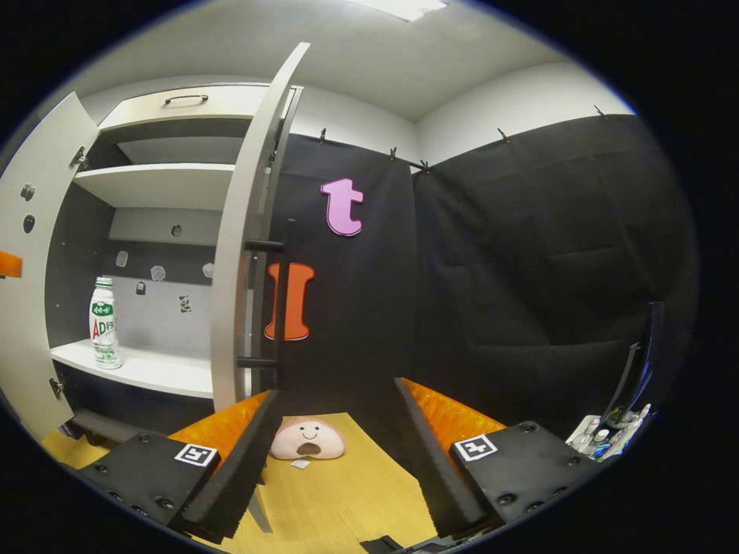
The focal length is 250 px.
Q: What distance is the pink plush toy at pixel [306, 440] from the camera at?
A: It's roughly 22.6 in from the lens.
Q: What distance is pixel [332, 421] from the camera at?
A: It's roughly 34.7 in from the lens.
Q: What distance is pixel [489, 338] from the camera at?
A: It's roughly 36.8 in from the lens.
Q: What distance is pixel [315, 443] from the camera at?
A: It's roughly 22.7 in from the lens.
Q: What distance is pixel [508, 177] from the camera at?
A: It's roughly 35.2 in from the lens.
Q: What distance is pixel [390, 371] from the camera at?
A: It's roughly 42.4 in from the lens.
